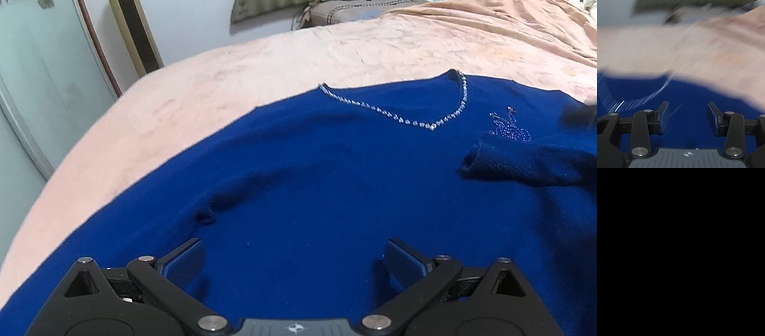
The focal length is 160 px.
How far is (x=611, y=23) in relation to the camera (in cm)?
135.5

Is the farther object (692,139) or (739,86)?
(739,86)

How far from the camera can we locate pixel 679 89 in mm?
323

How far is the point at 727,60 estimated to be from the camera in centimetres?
41.4

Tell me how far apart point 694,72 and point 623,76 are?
0.558 ft

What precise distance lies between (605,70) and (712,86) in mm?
278

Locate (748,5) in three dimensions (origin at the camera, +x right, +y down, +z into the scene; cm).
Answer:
(52.1, -60.5, 105.5)

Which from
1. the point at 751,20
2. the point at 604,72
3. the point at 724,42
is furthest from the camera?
the point at 751,20

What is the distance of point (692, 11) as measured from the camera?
113.7 centimetres

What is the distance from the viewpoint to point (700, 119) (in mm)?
255

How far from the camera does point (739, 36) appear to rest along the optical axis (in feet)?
1.705

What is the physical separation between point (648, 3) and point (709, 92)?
125.7 cm

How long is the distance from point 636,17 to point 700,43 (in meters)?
1.089

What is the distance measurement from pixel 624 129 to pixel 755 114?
22.9 cm

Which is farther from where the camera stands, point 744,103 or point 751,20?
point 751,20

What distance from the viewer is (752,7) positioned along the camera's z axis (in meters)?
0.993

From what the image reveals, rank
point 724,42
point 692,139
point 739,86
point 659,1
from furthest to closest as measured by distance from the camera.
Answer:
point 659,1 → point 724,42 → point 739,86 → point 692,139

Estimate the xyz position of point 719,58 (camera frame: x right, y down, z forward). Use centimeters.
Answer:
(10.5, -7.0, 42.6)

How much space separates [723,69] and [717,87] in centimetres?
7.5

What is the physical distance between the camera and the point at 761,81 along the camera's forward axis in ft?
1.080

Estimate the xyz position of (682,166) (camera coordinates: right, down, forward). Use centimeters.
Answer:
(0.0, 3.0, 5.3)

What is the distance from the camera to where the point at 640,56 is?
451 mm

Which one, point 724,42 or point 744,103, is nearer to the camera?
point 744,103
